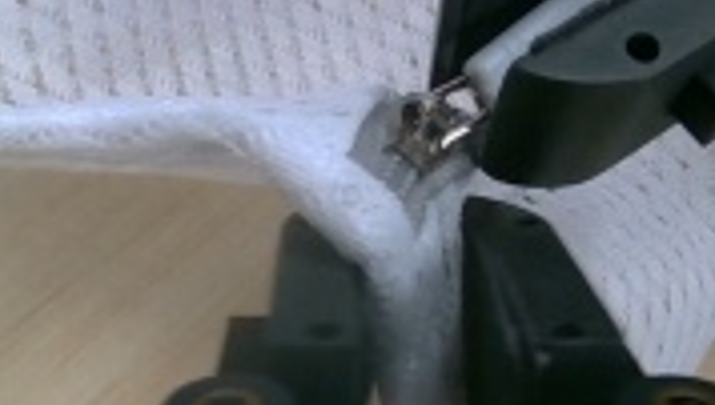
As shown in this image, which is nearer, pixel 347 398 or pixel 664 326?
pixel 347 398

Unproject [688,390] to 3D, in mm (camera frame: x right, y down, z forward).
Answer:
(27, 15, 72)

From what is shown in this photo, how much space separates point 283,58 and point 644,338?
99mm

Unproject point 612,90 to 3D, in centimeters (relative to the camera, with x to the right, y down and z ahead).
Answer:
(2.6, -1.1, 9.0)

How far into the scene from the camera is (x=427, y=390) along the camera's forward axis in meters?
0.097

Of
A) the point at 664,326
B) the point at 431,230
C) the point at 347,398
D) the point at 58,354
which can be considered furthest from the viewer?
the point at 664,326

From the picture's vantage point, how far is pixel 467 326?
0.312ft

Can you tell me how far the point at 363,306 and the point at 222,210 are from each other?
0.091 metres

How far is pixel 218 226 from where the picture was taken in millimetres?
173

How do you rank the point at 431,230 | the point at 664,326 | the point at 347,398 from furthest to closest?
the point at 664,326 > the point at 431,230 > the point at 347,398

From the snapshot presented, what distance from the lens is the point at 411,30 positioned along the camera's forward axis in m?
0.206

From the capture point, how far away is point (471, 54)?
0.344ft

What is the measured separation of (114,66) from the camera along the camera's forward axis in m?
0.166

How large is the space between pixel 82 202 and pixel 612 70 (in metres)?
0.106

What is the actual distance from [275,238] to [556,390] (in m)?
0.110

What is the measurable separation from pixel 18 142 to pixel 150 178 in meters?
0.058

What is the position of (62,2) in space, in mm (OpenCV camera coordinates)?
(-56, -38, 164)

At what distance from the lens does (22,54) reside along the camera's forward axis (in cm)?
15.6

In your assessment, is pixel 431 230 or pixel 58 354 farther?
pixel 58 354

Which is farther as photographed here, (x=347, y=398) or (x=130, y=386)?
(x=130, y=386)

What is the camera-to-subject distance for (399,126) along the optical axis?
92 mm

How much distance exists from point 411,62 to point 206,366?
8.7 cm

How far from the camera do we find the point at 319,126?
0.092 m
